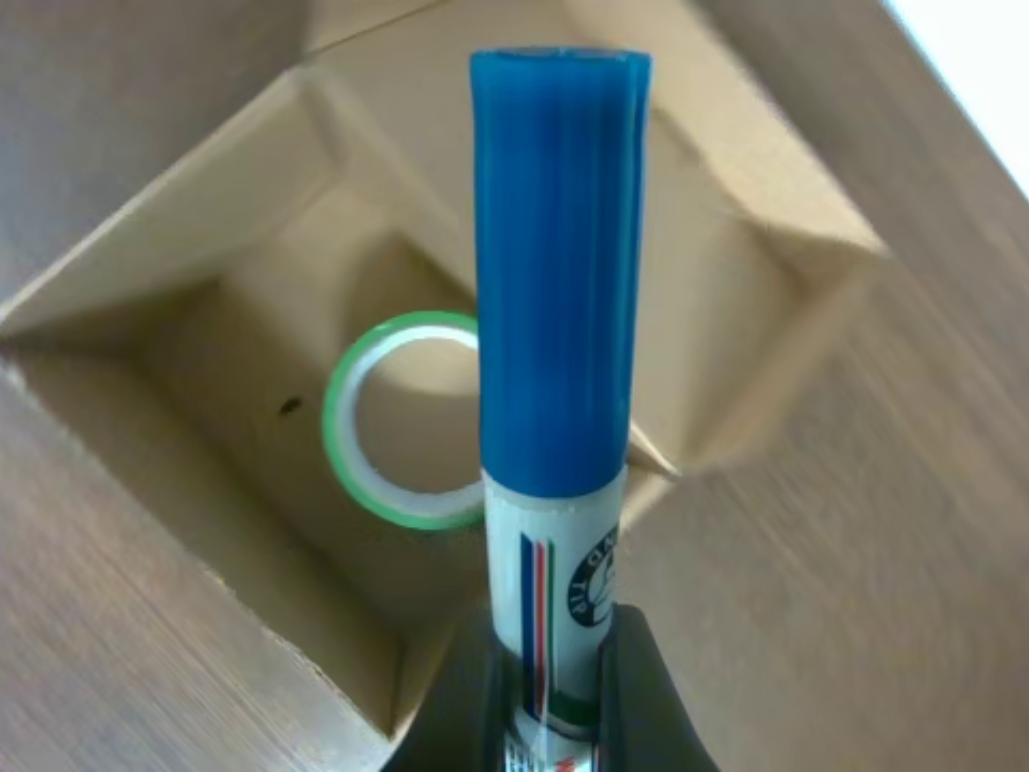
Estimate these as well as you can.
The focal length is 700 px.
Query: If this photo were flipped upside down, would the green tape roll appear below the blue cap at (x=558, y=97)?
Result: No
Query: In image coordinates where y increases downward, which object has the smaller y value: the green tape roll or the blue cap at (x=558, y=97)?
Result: The blue cap
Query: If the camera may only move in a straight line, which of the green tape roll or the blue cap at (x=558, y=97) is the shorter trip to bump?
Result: The blue cap
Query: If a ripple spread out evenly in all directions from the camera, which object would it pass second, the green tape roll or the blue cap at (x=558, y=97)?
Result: The green tape roll
